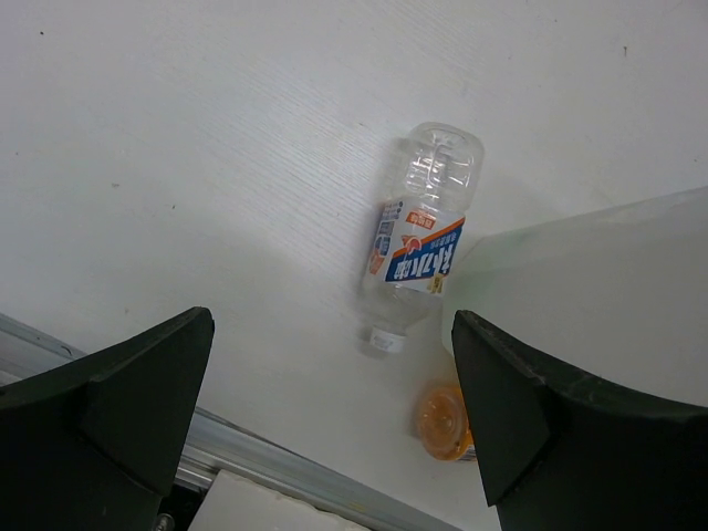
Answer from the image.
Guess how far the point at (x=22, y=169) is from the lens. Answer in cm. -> 33.9 cm
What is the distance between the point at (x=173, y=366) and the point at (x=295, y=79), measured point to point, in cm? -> 32.3 cm
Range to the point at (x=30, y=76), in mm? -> 335 mm
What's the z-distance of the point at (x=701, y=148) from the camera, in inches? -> 18.9 in
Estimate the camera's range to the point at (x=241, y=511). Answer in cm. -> 38.6 cm
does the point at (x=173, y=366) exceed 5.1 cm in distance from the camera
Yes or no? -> yes
